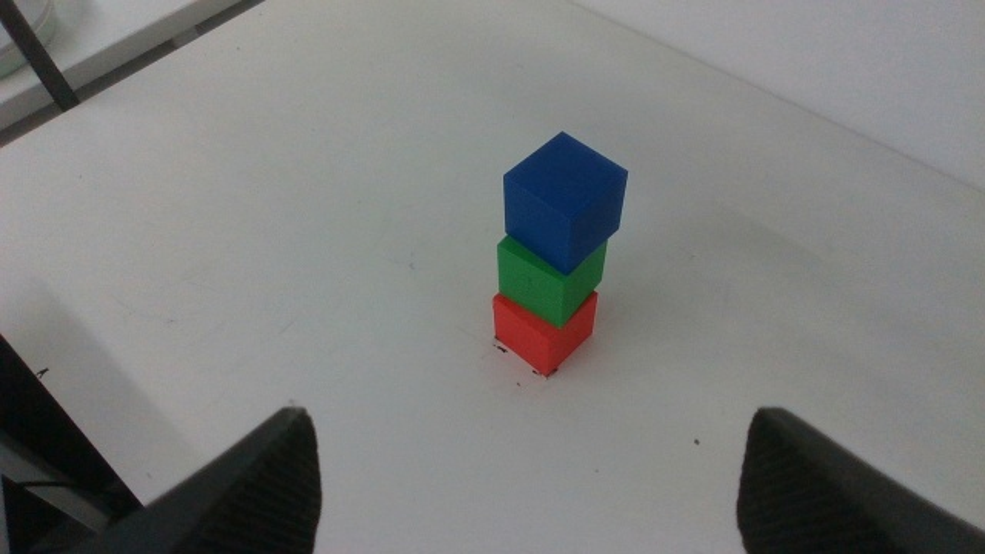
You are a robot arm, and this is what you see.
To get the blue cube at (565,183) onto the green cube at (548,291), is the required image direction down or up?
down

The gripper's maximum opening is 20 cm. Is the blue cube at (565,183) too wide to go between the fingers? Reply YES or NO.
NO

